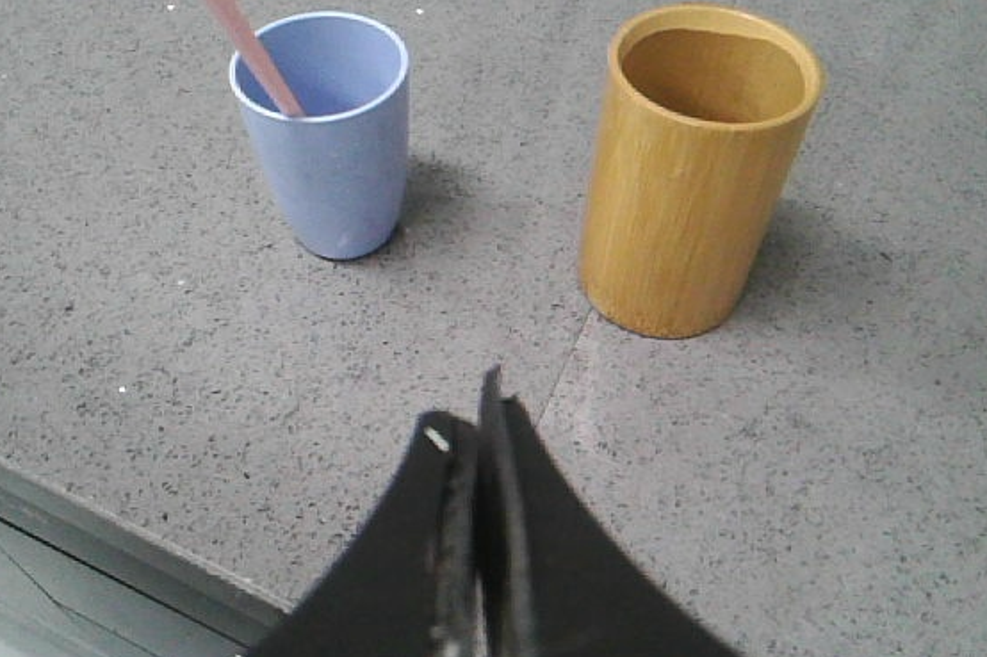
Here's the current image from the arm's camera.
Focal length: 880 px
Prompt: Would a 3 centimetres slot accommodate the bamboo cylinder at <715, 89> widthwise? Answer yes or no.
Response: No

